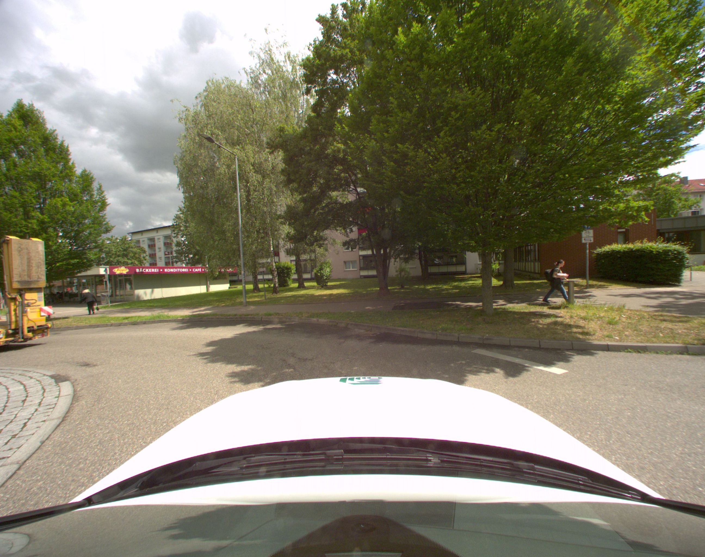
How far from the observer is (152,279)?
2718 centimetres

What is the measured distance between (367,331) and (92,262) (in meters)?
16.6

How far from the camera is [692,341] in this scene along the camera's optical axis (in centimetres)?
448

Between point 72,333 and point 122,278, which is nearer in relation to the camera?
point 72,333

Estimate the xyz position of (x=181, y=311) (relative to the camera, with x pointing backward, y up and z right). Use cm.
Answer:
(-1477, -189, -983)

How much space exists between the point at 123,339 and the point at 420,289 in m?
14.5

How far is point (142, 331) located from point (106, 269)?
1487cm

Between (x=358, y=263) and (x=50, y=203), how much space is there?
2929 centimetres

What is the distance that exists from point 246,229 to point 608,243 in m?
21.6

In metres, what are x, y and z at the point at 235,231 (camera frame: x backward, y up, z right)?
(-16.12, 2.76, -7.45)

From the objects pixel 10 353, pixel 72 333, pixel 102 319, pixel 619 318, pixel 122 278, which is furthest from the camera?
pixel 122 278

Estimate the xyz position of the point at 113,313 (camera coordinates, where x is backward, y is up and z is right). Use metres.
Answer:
(-16.11, -2.21, -14.91)

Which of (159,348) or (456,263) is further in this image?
(456,263)

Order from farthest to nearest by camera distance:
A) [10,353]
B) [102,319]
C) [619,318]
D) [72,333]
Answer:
1. [102,319]
2. [72,333]
3. [10,353]
4. [619,318]

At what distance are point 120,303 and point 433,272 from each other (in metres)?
31.2

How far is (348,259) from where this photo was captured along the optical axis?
126 ft

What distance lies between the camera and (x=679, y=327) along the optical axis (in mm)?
5451

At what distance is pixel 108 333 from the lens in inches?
399

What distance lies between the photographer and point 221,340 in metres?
7.43

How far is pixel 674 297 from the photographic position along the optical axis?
8414 mm

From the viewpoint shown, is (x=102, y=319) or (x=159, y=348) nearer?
(x=159, y=348)

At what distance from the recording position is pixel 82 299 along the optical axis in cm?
1604

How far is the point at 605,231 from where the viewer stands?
15.7 meters
